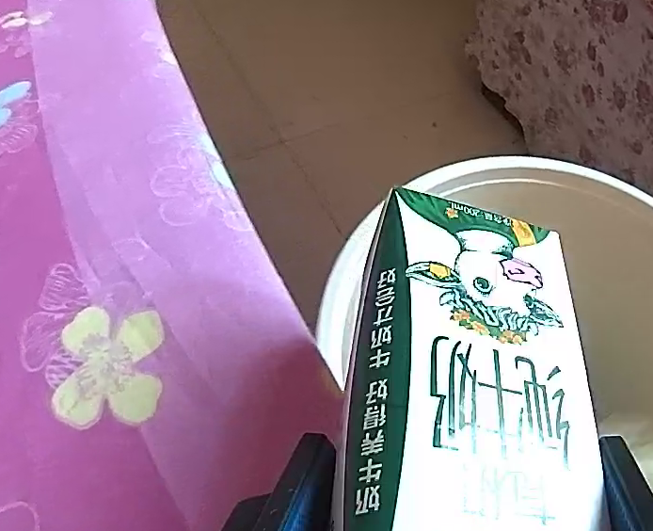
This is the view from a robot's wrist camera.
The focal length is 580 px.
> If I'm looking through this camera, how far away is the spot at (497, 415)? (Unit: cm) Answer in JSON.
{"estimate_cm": 9.7}
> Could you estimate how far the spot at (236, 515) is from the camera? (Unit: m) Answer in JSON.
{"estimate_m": 0.092}
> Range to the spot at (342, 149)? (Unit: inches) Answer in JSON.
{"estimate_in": 33.2}
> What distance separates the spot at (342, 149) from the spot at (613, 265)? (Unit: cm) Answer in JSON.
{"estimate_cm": 54.3}
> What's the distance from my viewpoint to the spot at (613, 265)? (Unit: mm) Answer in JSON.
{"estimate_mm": 357}
